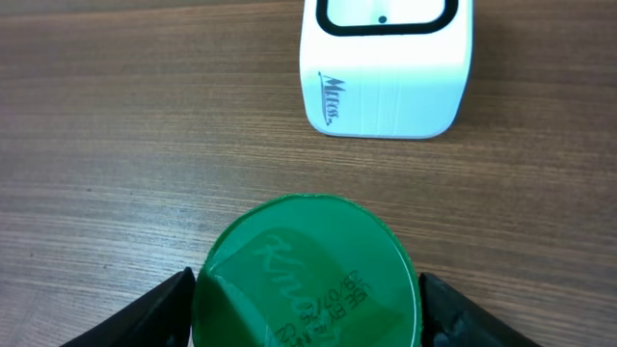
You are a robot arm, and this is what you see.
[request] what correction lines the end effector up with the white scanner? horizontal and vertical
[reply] Right by 0.04 metres, then up by 0.06 metres.
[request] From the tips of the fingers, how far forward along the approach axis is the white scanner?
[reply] About 0.11 metres.
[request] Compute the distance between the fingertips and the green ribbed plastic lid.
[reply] About 0.01 metres.
